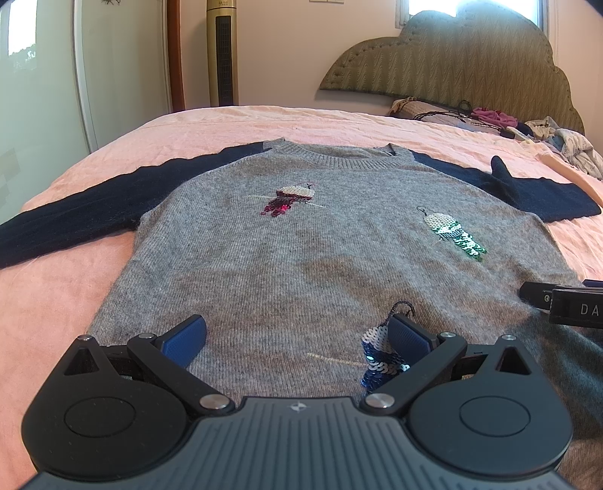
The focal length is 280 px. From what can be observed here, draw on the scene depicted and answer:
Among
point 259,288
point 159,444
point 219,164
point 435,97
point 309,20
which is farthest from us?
point 435,97

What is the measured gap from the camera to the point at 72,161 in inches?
23.16

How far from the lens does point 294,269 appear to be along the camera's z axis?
178mm

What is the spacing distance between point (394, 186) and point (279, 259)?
17.3cm

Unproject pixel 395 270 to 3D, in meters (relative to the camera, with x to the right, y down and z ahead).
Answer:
(0.064, 0.012, 0.174)

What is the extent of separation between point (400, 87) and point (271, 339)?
1.47 meters

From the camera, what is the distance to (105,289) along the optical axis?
156mm

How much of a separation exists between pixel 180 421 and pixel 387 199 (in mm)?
256

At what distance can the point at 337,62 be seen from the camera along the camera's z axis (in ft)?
3.75

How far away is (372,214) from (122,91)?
1.08 metres

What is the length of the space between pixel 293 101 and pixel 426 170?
46.33 inches

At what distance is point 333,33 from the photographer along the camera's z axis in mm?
1068

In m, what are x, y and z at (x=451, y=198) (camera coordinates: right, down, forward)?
(0.169, -0.057, 0.273)

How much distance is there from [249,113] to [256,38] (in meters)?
0.90

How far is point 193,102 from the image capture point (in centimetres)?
128.8

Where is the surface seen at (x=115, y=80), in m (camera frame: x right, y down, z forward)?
(-0.657, -0.621, 0.733)

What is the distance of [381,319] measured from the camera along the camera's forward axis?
5.82 inches

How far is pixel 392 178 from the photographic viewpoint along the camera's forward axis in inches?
12.01

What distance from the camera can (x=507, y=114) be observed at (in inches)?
47.04

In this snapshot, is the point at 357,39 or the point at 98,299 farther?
the point at 357,39

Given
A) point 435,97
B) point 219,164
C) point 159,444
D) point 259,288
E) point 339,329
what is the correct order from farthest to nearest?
1. point 435,97
2. point 219,164
3. point 259,288
4. point 339,329
5. point 159,444

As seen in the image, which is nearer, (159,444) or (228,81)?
(159,444)
